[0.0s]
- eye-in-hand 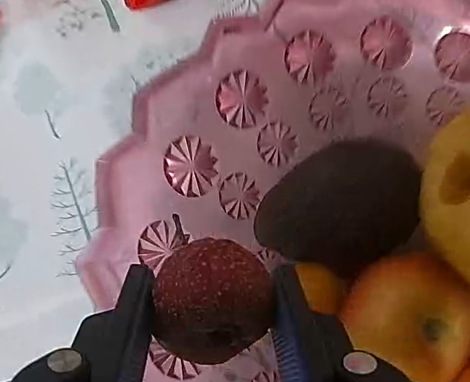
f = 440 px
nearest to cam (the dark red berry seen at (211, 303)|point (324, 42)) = dark red berry seen at (211, 303)
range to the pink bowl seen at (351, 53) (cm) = 22.6
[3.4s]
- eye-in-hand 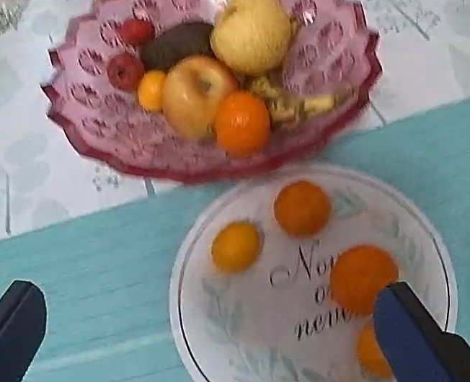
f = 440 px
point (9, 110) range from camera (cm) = 41.6
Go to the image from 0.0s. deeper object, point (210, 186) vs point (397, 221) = point (210, 186)
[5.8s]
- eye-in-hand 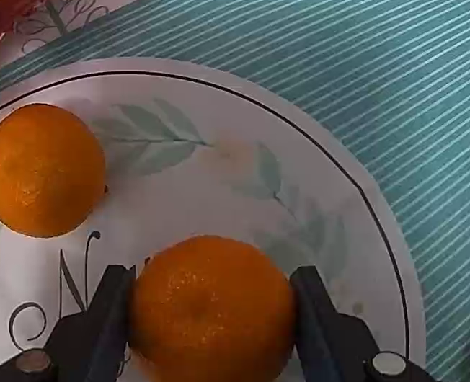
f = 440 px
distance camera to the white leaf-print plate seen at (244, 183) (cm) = 14.8
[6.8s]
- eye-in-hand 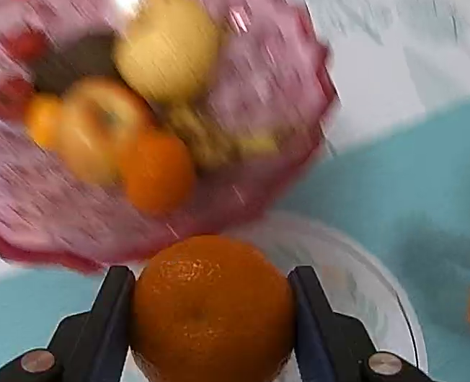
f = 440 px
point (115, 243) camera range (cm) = 20.9
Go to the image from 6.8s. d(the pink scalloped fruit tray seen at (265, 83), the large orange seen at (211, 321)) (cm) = 22.6
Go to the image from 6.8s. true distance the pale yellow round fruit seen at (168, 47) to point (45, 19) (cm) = 14.8
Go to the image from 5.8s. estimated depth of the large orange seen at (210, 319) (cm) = 10.0
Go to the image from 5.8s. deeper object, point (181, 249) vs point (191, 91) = point (191, 91)
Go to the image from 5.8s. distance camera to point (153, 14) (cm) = 16.6
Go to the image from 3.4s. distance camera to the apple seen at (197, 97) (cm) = 32.7
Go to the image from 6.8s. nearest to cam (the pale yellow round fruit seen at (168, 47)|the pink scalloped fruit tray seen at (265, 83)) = pale yellow round fruit
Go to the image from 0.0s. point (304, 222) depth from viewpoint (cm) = 18.9
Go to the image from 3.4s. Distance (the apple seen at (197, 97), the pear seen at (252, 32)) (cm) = 6.6
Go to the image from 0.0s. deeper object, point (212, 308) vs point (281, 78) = point (281, 78)
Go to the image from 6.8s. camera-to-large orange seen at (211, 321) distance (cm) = 10.0
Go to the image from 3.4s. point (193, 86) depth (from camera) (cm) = 32.9
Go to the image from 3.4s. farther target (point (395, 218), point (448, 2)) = point (448, 2)
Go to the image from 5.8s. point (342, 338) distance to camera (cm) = 8.9
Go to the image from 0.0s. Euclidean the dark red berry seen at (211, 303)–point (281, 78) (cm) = 15.1
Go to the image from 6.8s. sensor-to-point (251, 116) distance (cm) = 29.5
